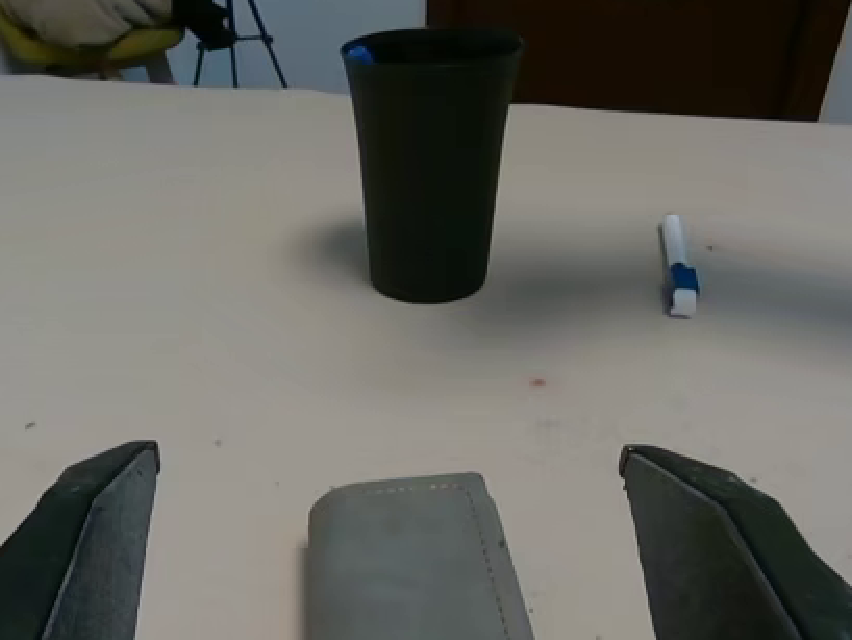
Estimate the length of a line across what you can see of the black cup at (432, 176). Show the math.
Actual size ≈ 13.0 cm
Endpoints: (432, 30), (432, 301)
Size in pixels = 301 - 30 = 271 px
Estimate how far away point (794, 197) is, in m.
0.481
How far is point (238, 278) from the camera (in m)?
0.437
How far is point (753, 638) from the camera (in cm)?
8.4
